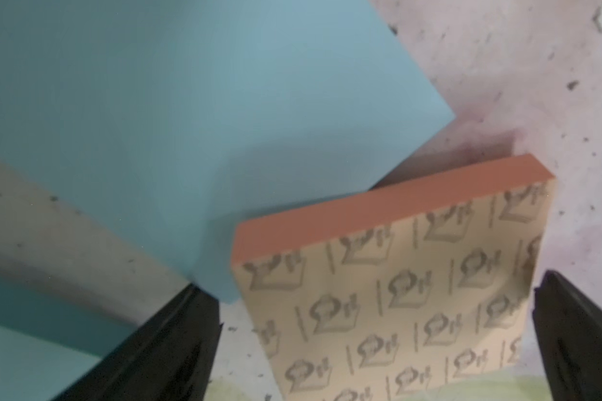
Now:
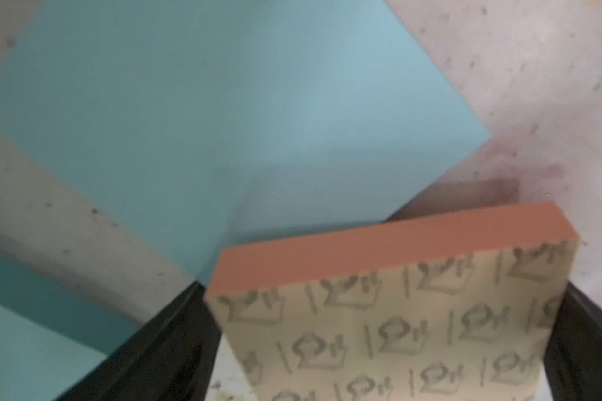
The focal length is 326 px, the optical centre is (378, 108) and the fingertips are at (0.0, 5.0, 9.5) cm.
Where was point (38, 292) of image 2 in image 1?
out of view
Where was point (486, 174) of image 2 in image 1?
[456, 140]
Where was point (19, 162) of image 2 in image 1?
out of view
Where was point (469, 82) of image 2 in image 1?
[440, 54]
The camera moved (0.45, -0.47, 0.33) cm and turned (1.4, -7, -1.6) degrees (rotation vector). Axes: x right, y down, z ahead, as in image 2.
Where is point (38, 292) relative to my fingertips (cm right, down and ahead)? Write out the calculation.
Match in image 1: out of view, so can't triangulate
Depth by eye ≈ 9.2 cm
Right of the camera ≈ -9.6 cm
Down from the camera ≈ 4.9 cm
Offset = (right, down, depth) − fingertips = (-9.6, 4.9, 9.2) − (0.0, 5.0, 9.5) = (-9.6, -0.1, -0.3) cm
Between the fingers? no
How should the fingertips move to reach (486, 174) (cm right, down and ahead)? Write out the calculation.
Match in image 1: (456, 140)
Lens distortion: small, but non-square pixels can throw off triangulation
Depth by eye ≈ 8.4 cm
Right of the camera = (x − centre x) × depth ÷ focal length = (486 − 378) × 8.4 ÷ 326 = 2.8 cm
Down from the camera = (y − centre y) × depth ÷ focal length = (174 − 108) × 8.4 ÷ 326 = 1.7 cm
Offset = (right, down, depth) − fingertips = (2.8, 1.7, 8.4) − (0.0, 5.0, 9.5) = (2.8, -3.3, -1.1) cm
Between the fingers? no
